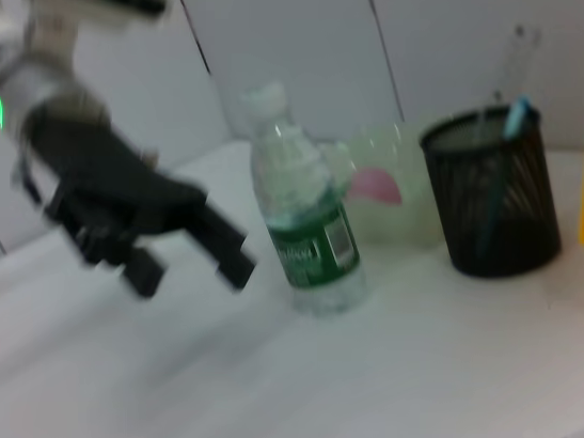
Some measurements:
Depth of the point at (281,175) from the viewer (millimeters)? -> 450 millimeters.
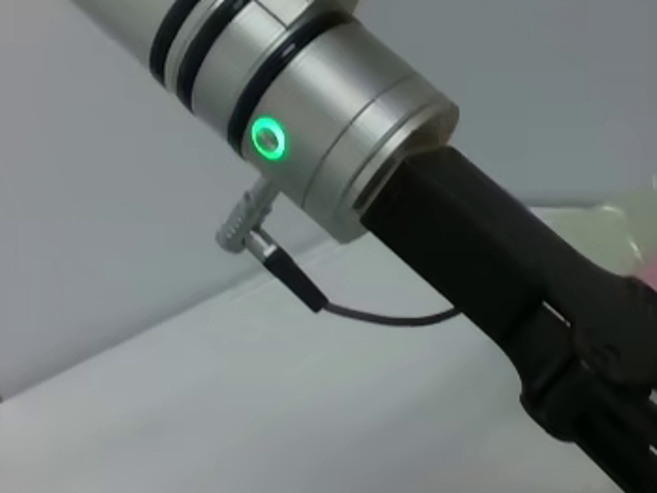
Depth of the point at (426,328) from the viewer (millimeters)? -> 732 millimeters.
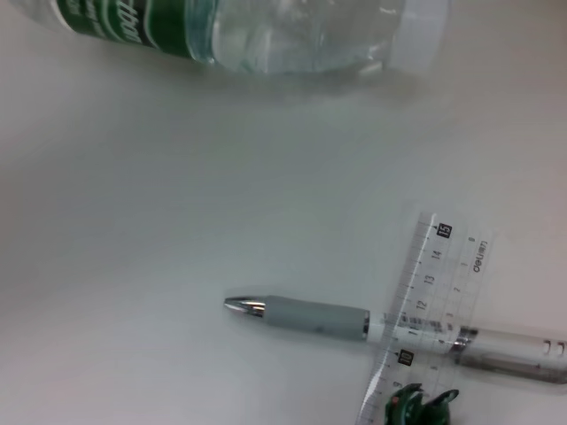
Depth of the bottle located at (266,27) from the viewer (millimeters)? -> 212 millimeters.
